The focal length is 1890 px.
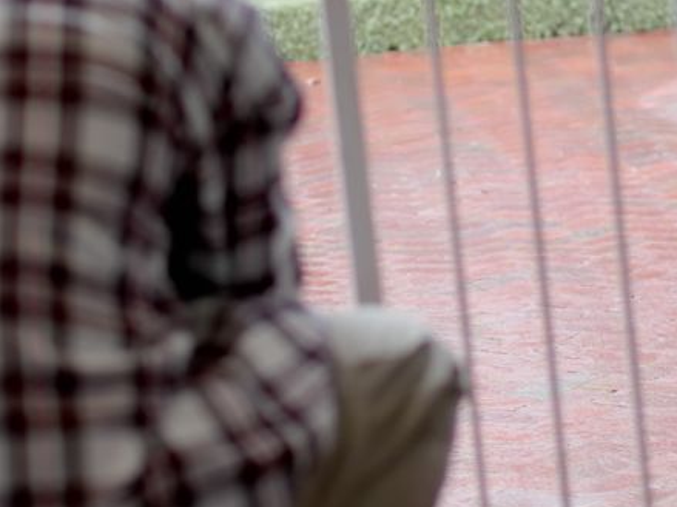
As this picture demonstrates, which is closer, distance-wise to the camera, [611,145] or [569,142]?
[611,145]

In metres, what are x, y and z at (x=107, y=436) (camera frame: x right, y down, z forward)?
(-0.18, 0.14, 1.46)

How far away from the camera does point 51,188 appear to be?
56.4 inches

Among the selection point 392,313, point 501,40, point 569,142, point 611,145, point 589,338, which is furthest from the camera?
point 501,40

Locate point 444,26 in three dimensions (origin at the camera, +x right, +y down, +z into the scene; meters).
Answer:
(0.75, -1.60, 13.30)

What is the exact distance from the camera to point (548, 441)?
5152mm

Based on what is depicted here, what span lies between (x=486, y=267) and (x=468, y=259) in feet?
0.74

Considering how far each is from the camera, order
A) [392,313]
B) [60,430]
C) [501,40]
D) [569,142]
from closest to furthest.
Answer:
[60,430], [392,313], [569,142], [501,40]

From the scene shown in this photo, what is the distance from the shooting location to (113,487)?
1.46 meters

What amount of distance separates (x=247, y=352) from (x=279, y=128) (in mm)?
197

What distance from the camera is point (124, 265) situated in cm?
147

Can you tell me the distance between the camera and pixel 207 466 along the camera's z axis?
1.53 meters

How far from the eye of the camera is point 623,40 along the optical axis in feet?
45.3

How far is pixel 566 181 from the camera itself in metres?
10.1

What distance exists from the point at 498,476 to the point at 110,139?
3.45 m

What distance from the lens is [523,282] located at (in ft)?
25.4

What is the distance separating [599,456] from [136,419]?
3604mm

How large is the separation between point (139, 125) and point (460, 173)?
877cm

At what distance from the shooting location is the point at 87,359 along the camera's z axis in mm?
1433

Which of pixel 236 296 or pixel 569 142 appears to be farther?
pixel 569 142

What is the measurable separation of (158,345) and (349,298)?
6.31 meters

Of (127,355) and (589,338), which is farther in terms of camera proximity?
(589,338)

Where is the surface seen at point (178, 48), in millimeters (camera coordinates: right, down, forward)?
(-128, -164, 1512)
